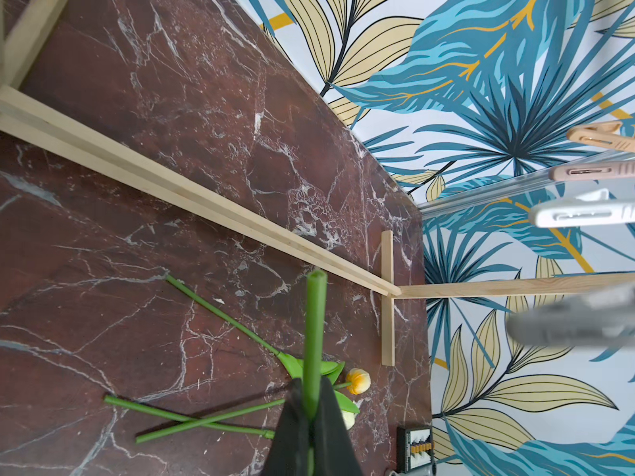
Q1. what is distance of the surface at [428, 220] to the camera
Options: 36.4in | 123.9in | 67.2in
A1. 36.4in

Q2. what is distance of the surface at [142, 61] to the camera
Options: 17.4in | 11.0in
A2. 11.0in

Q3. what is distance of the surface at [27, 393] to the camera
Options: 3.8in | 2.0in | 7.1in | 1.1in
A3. 7.1in

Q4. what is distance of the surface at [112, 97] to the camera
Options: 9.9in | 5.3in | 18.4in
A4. 9.9in

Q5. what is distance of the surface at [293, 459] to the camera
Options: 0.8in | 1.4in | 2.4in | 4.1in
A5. 2.4in

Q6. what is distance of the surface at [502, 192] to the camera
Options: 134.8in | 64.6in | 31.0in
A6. 31.0in

